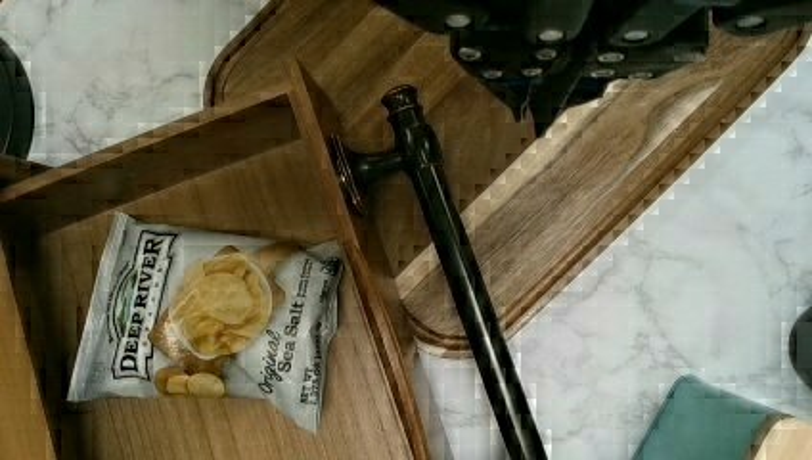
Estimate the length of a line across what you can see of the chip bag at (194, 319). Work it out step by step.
Physical size ≈ 17.3 cm
Edges: (91, 306), (330, 338)
Size in the image = sqrt((330 - 91)^2 + (338 - 306)^2) = 241 px
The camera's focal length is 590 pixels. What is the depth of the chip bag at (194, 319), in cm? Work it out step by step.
Distance from the camera = focal length * physical size / size in the image = 590 * 17.3 / 241 = 42.4 cm
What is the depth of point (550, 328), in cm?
43.7
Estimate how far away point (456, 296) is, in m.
0.36
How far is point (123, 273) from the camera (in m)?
0.41
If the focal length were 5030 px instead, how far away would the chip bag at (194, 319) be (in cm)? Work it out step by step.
Distance from the camera = focal length * physical size / size in the image = 5030 * 17.3 / 241 = 361.1 cm
